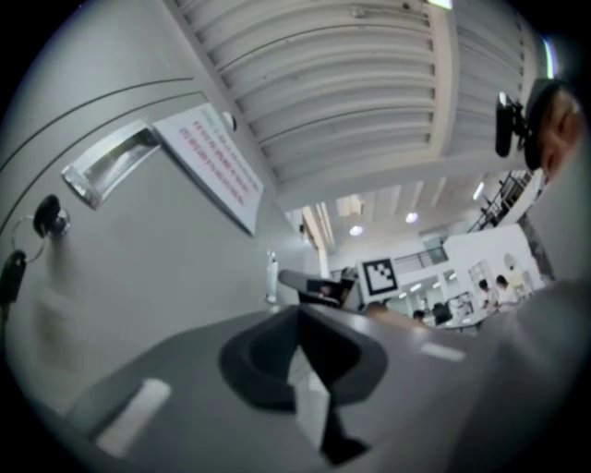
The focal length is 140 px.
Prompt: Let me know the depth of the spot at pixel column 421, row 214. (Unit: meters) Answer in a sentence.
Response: The range from the camera to the spot at pixel column 421, row 214 is 4.879 m.

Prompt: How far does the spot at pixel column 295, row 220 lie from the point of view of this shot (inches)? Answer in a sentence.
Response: The spot at pixel column 295, row 220 appears at a camera distance of 92.5 in.

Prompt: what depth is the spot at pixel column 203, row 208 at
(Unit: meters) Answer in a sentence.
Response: Looking through the camera, the spot at pixel column 203, row 208 is about 0.153 m away.

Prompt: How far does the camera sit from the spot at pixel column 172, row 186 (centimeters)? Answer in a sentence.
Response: The spot at pixel column 172, row 186 is at a depth of 11.3 cm.

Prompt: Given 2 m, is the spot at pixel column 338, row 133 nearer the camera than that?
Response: yes

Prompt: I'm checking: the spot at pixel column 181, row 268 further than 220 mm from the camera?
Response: no

